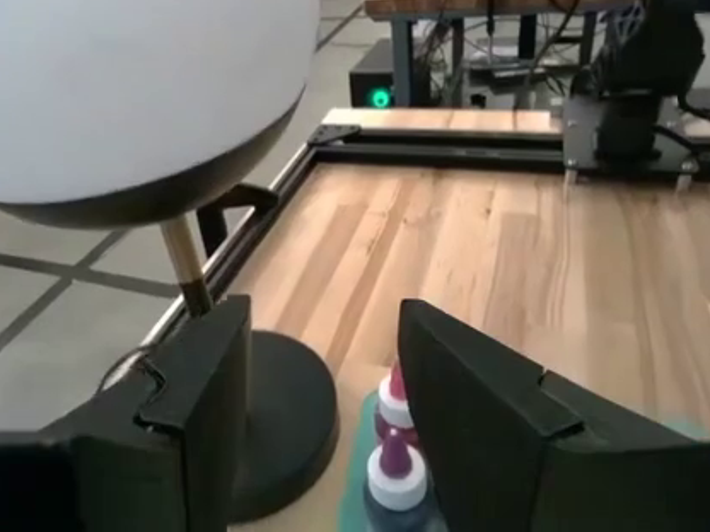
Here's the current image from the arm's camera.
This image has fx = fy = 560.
Fingers up or down in cam image for the bottle near column 401, row 505: down
the bottle near column 401, row 505 side-to-side offset from the gripper axis: 5.0 cm to the right
remaining stroke from the jaw tips to the bottle near column 401, row 505: 12.2 cm
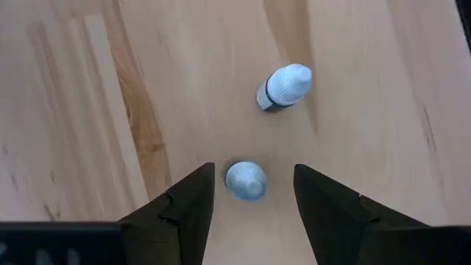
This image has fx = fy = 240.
Fingers up or down in cam image for the small bottle near column 283, row 90: up
the small bottle near column 283, row 90 side-to-side offset from the gripper axis: 1.0 cm to the right
remaining stroke from the jaw tips to the small bottle near column 283, row 90: 0.9 cm
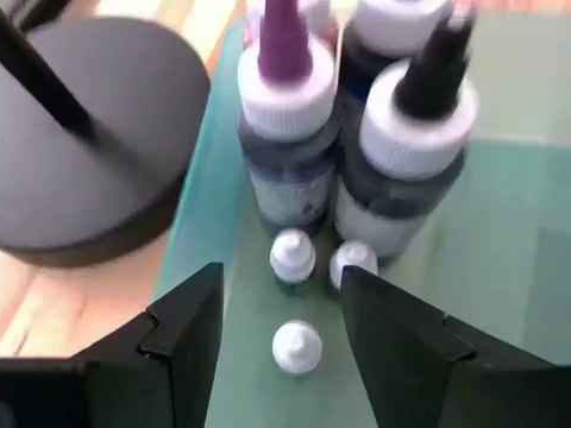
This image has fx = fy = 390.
Fingers up or down in cam image for the small bottle near column 403, row 144: up
the small bottle near column 403, row 144 side-to-side offset from the gripper axis: 2.7 cm to the right
remaining stroke from the jaw tips to the teal tray near column 515, row 260: 5.8 cm
